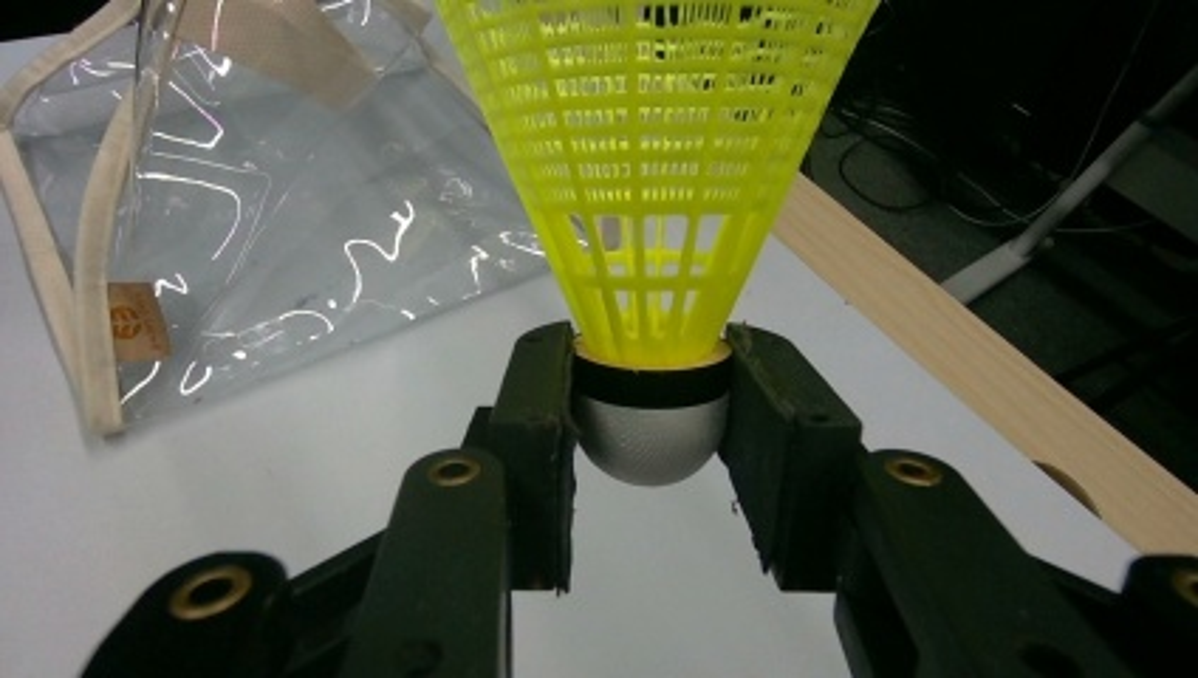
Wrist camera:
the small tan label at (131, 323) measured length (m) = 0.030
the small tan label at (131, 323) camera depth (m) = 0.239
